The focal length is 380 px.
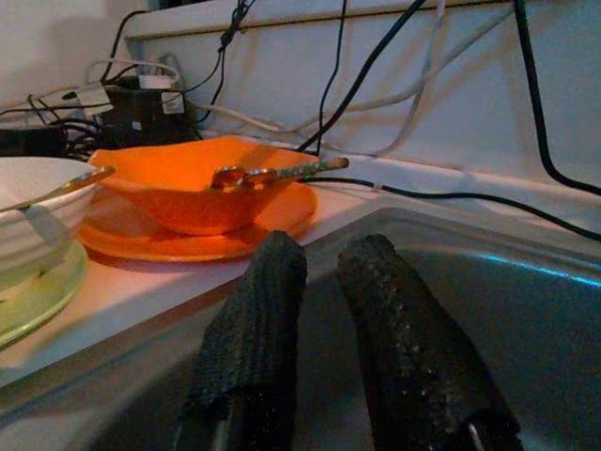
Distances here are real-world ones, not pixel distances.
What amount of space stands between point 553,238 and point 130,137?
586 millimetres

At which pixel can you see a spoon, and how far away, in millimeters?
(55, 192), 202 millimeters

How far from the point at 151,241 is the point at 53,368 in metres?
0.137

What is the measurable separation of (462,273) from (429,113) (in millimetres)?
182

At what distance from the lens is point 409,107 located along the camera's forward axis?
1.346ft

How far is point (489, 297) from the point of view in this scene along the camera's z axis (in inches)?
12.04

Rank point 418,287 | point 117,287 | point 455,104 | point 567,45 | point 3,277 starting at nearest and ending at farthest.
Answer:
point 418,287 → point 3,277 → point 117,287 → point 567,45 → point 455,104

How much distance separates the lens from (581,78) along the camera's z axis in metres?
0.305

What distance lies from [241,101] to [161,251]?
0.364 m

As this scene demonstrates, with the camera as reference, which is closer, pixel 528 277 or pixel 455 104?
pixel 528 277

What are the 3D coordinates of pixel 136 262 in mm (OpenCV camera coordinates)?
(-126, 32, 291)

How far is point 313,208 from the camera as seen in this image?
363mm

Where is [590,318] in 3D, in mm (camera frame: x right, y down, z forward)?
(212, 70, 271)

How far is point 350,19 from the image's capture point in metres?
0.416

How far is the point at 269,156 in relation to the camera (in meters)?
0.401

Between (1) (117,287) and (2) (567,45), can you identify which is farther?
(2) (567,45)

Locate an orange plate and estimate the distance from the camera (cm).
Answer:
(188, 240), 31.5 cm

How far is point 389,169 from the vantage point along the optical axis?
0.447 m

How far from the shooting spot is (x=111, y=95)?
2.003ft
